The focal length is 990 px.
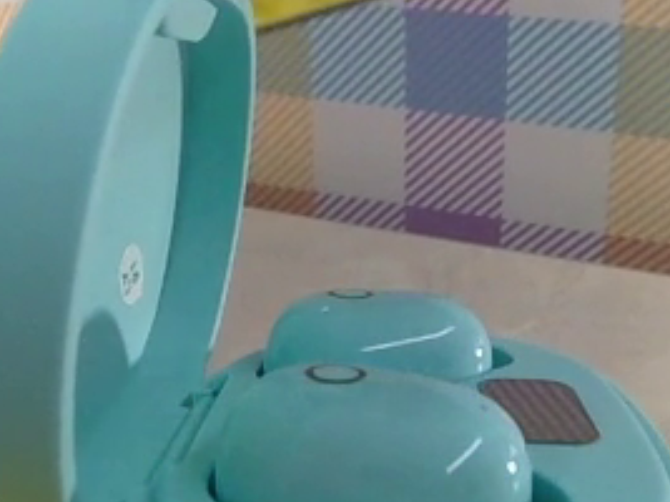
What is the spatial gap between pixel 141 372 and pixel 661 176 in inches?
28.92

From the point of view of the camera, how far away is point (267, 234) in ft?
2.609

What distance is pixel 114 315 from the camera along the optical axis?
0.254 feet

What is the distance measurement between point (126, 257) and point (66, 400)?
0.083 ft

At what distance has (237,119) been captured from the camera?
0.089 meters

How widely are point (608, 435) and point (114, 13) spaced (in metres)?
0.045

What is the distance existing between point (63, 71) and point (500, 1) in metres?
0.745

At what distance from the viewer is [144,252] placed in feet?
0.273

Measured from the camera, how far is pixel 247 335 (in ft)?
2.164

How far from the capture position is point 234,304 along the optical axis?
0.695 m

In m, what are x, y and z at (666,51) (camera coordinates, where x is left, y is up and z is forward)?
(-0.252, 0.151, 0.721)

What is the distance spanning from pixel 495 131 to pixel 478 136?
16mm

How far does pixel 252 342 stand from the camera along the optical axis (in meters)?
0.649

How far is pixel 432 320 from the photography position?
8.7cm

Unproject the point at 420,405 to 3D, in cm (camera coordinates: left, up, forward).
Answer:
(-0.5, -1.0, 6.3)

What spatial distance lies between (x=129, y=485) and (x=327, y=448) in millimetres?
16

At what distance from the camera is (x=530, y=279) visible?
71.2cm

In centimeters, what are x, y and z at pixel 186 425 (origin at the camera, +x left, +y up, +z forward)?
(1.1, -1.3, 7.5)
